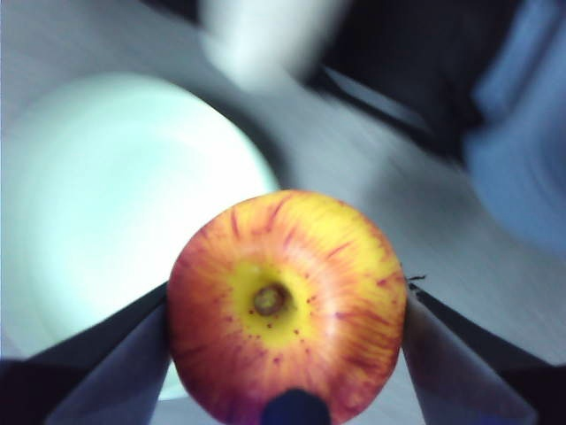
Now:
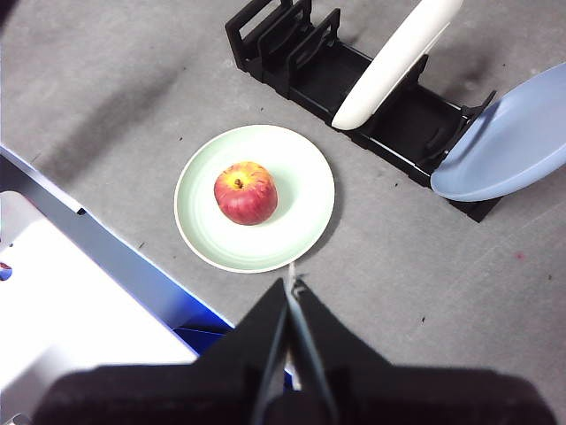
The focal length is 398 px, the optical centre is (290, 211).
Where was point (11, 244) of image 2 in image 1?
out of view
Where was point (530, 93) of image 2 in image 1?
out of view
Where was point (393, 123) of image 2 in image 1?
[382, 36]
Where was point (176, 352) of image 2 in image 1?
out of view
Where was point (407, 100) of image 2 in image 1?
out of view
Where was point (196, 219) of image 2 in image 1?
[51, 290]
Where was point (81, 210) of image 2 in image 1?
out of view
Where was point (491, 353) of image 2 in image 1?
out of view
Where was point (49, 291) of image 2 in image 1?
out of view
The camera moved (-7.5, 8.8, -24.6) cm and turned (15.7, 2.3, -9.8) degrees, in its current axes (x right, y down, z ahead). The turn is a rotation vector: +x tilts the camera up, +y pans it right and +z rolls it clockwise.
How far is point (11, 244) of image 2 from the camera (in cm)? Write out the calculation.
Same point in image 1: out of view, so can't triangulate
Depth by eye ≈ 51.4 cm
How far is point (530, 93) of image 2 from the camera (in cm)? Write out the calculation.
Same point in image 1: out of view, so can't triangulate
Depth by eye ≈ 45.2 cm
